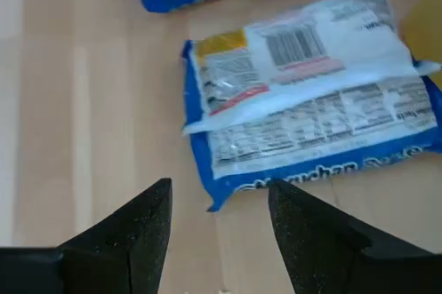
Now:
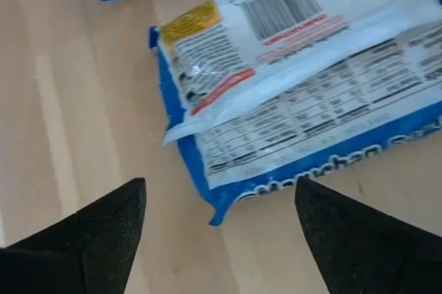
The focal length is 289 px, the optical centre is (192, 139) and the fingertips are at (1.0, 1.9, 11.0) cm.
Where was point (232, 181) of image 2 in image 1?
[235, 173]
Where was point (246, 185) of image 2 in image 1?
[246, 178]
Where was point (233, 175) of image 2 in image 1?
[237, 168]
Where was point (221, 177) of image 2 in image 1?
[226, 169]
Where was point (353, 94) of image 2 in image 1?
[341, 120]
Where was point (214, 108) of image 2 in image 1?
[230, 112]
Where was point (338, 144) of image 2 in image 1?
[324, 157]
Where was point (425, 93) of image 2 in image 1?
[395, 129]
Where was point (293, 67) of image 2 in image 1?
[299, 90]
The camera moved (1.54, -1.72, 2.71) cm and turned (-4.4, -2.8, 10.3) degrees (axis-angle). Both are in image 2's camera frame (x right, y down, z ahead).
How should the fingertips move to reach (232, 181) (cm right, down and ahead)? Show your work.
In image 1: (235, 173)
Lens distortion: small
With the camera's turn undone = (235, 173) rotated by (4.4, 2.8, -10.3) degrees = (253, 141)
Shift in y = 141 - 181 = -40 px
Pixels from centre = 141 - 139 = 2 px
Depth = (focal length · move down - pixels from centre · move ahead) / shift = (289 · (-1.72) - 2 · 2.71) / (-40) = (-497.08 - 5.42) / (-40) = -502.5 / (-40) = 12.6 cm
Right of the camera = (x - centre x) · depth / focal length = (232 - 192) · 12.6 / 289 = 1.7 cm
Down from the camera = (y - centre y) · depth / focal length = (181 - 139) · 12.6 / 289 = 1.8 cm
Offset = (right, down, depth) - fingertips = (1.7, 1.8, 12.6) - (1.0, 1.9, 11.0) = (0.7, -0.1, 1.6) cm
If I closed now, would that point be between the fingertips? no
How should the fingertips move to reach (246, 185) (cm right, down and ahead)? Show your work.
In image 1: (246, 178)
Lens distortion: small
With the camera's turn undone = (246, 178) rotated by (4.4, 2.8, -10.3) degrees = (264, 144)
Shift in y = 144 - 185 = -41 px
Pixels from centre = 144 - 139 = 5 px
Depth = (focal length · move down - pixels from centre · move ahead) / shift = (289 · (-1.72) - 5 · 2.71) / (-41) = (-497.08 - 13.55) / (-41) = -510.63 / (-41) = 12.5 cm
Right of the camera = (x - centre x) · depth / focal length = (246 - 192) · 12.5 / 289 = 2.3 cm
Down from the camera = (y - centre y) · depth / focal length = (185 - 139) · 12.5 / 289 = 2.0 cm
Offset = (right, down, depth) - fingertips = (2.3, 2.0, 12.5) - (1.0, 1.9, 11.0) = (1.3, 0.1, 1.5) cm
If I closed now, would that point be between the fingertips? maybe
